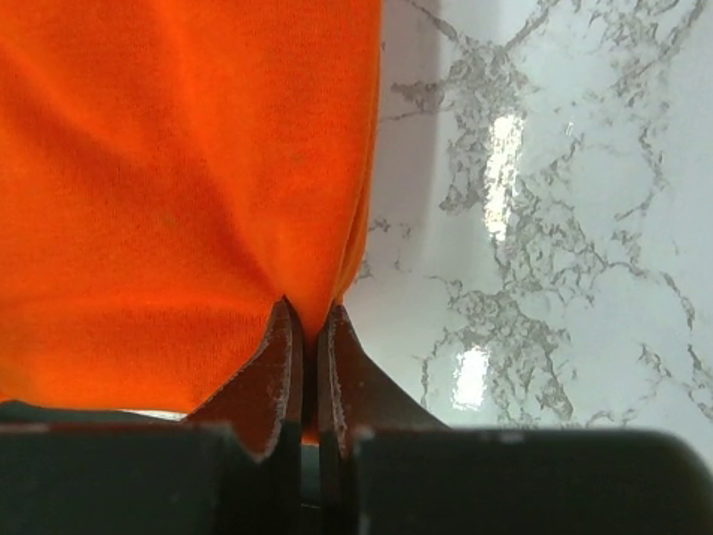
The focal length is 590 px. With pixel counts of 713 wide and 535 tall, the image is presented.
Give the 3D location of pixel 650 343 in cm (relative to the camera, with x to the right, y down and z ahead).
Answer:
(8.2, 2.1, 16.8)

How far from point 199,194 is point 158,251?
0.78 inches

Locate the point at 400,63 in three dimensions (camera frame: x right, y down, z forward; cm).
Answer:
(1.2, -5.4, 15.3)

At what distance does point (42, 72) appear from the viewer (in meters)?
0.15

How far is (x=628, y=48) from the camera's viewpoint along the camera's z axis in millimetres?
146

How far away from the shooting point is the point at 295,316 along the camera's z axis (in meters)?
0.13

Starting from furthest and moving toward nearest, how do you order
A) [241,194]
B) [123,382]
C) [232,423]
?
[123,382], [241,194], [232,423]

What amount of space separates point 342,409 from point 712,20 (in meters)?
0.13

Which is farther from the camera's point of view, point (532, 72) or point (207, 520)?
point (532, 72)

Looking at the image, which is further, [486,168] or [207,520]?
[486,168]

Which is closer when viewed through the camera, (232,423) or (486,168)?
(232,423)

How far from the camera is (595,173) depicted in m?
0.16

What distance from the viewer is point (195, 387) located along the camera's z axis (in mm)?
161

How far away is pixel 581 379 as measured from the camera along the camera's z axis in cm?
17.3

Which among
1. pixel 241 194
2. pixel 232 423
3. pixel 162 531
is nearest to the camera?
pixel 162 531

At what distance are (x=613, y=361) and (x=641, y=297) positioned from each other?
0.067 feet

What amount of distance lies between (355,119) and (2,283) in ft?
0.37

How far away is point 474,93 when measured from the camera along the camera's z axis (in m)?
0.15

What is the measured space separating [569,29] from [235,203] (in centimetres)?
9.5

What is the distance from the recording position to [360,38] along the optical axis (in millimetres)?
132

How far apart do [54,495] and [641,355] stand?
0.552 ft

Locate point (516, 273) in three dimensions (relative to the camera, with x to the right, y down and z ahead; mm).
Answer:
(44, 1, 167)

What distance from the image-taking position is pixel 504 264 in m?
0.17
